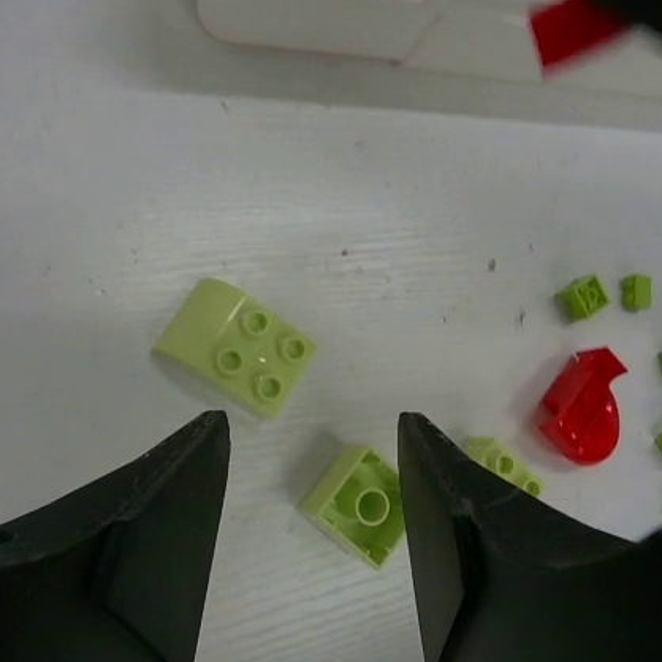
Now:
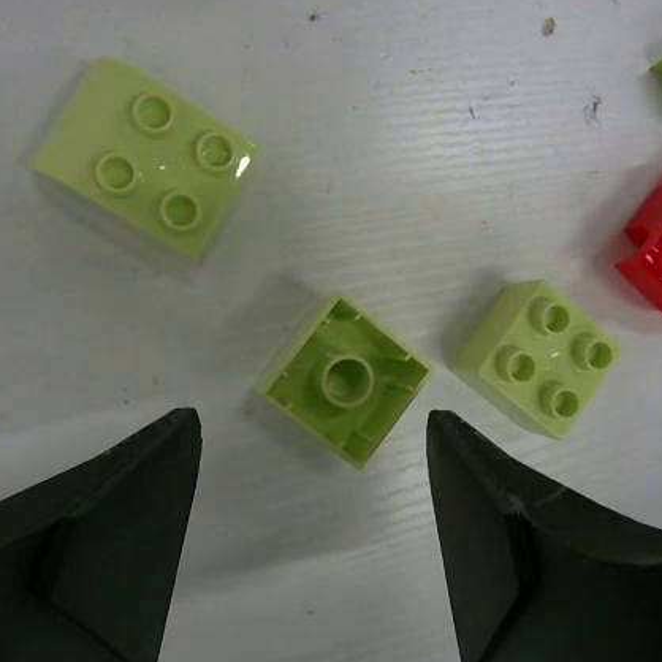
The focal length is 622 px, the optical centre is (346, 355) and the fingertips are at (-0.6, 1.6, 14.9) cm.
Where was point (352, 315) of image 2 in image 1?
[376, 461]
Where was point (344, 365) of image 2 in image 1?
[370, 495]
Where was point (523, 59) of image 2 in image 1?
[476, 285]
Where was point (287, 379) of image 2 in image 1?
[333, 505]
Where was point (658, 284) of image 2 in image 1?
[566, 440]
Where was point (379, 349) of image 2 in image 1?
[393, 484]
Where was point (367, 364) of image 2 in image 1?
[385, 495]
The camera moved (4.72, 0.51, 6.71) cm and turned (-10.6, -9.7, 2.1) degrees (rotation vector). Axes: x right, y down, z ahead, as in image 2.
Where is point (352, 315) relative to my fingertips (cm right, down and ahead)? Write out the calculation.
Same point in image 1: (376, 461)
Lens distortion: small
Without the rotation = (376, 461) rotated by (10.6, 9.7, -2.1) degrees = (484, 343)
Disparity in x = 484 - 352 = 132 px
Pixels from centre = 484 - 346 = 138 px
Depth = (focal length × move right - pixels from centre × move ahead) / disparity = (622 × 4.72 - 138 × 6.71) / 132 = (2935.84 - 925.98) / 132 = 2009.86 / 132 = 15.2 cm
Right of the camera = (x - centre x) × depth / focal length = (352 - 346) × 15.2 / 622 = 0.1 cm
Down from the camera = (y - centre y) × depth / focal length = (315 - 355) × 15.2 / 622 = -1.0 cm
From the fingertips = (right, down, depth) - fingertips = (0.1, -1.0, 15.2) - (-0.6, 1.6, 14.9) = (0.7, -2.6, 0.3) cm
Between the fingers? no
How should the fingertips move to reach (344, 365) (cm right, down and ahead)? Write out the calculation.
Same point in image 1: (370, 495)
Lens distortion: small
Without the rotation = (370, 495) rotated by (10.6, 9.7, -2.1) degrees = (479, 376)
Disparity in x = 479 - 344 = 135 px
Pixels from centre = 479 - 346 = 133 px
Depth = (focal length × move right - pixels from centre × move ahead) / disparity = (622 × 4.72 - 133 × 6.71) / 135 = (2935.84 - 892.43) / 135 = 2043.41 / 135 = 15.1 cm
Right of the camera = (x - centre x) × depth / focal length = (344 - 346) × 15.1 / 622 = 0.0 cm
Down from the camera = (y - centre y) × depth / focal length = (365 - 355) × 15.1 / 622 = 0.2 cm
From the fingertips = (right, down, depth) - fingertips = (0.0, 0.2, 15.1) - (-0.6, 1.6, 14.9) = (0.6, -1.4, 0.2) cm
Between the fingers? maybe
